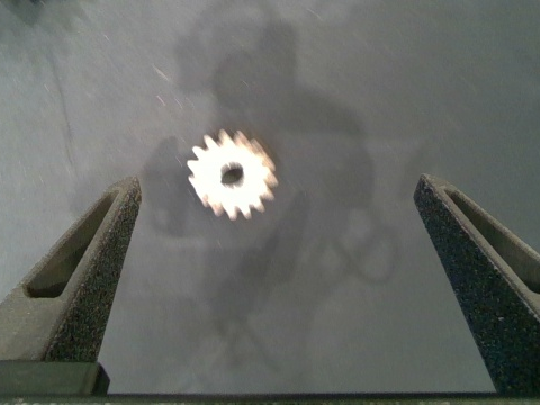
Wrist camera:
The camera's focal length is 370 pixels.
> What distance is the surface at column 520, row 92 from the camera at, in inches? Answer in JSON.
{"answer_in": 7.9}
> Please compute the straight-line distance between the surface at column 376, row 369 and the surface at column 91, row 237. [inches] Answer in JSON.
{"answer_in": 9.9}
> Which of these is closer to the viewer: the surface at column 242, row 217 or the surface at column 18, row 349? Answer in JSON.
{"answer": "surface at column 18, row 349"}
